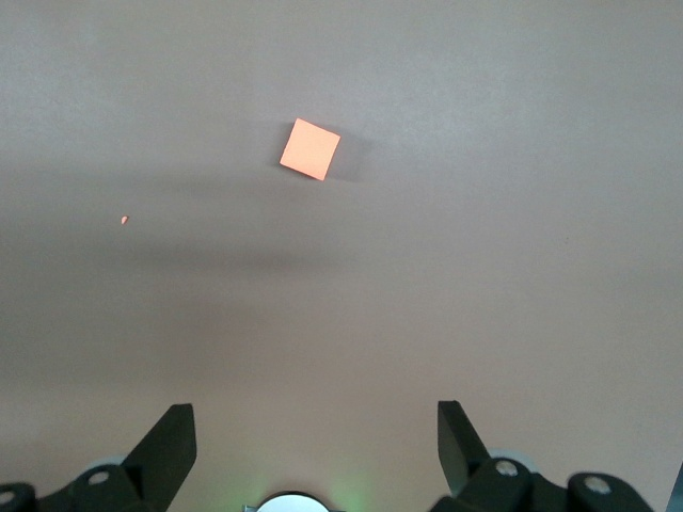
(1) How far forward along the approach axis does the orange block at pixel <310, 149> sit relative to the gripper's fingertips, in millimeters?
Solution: 379 millimeters
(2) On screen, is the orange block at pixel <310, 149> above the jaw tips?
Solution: yes
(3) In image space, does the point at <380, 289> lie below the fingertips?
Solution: no
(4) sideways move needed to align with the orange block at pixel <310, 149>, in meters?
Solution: left by 0.029 meters
